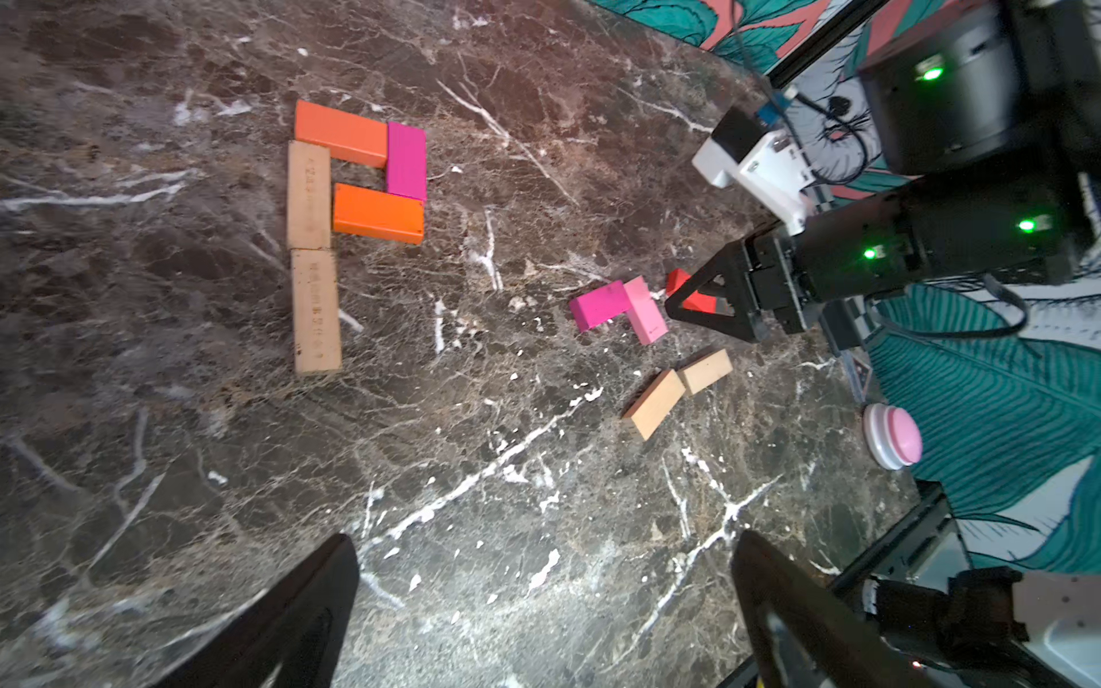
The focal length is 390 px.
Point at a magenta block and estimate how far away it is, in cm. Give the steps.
Location: (408, 161)
Endpoints: (406, 125), (406, 197)
Apparent size = 197 − 125 = 72 px
Real size ≈ 5.9 cm
Depth = focal length × real size / apparent size = 390 × 5.9 / 72 = 32.0 cm
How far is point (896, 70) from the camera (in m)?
0.183
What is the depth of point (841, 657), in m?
0.062
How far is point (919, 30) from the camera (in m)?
0.187
